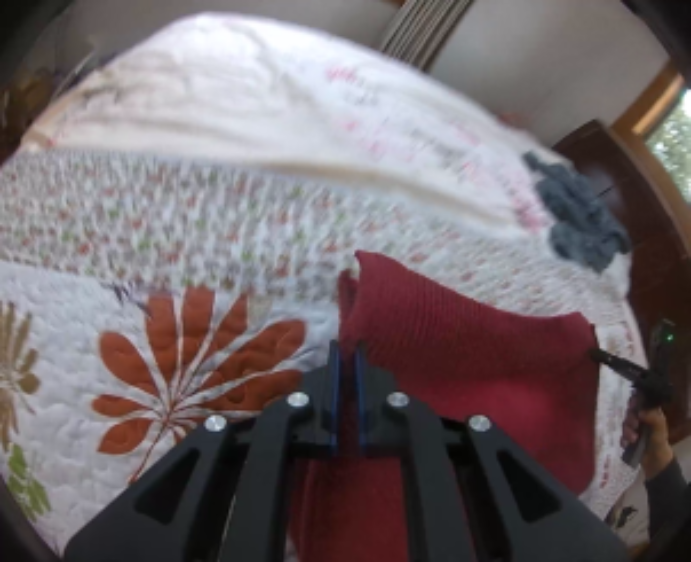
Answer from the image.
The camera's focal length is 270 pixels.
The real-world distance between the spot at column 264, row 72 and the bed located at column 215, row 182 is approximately 375 mm.
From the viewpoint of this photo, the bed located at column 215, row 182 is 237 mm away.
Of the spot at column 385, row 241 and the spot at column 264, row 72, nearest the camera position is the spot at column 385, row 241.
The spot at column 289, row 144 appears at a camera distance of 315 mm.
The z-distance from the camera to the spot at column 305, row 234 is 255 mm.
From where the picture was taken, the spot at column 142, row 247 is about 173 mm away.
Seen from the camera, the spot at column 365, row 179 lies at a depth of 336 mm.
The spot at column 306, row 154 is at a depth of 316 mm.
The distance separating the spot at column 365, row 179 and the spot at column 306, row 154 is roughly 85 mm.
